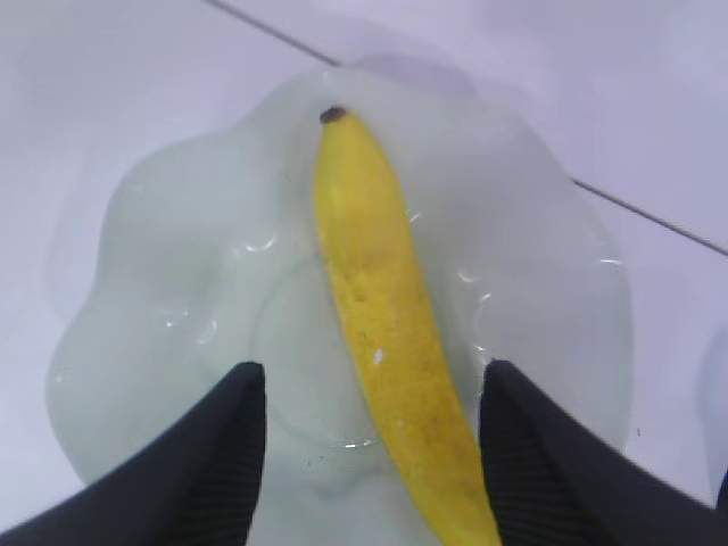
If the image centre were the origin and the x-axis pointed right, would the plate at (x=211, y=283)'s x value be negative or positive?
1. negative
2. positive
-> 1
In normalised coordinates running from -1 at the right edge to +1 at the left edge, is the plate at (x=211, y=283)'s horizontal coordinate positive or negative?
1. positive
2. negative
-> 1
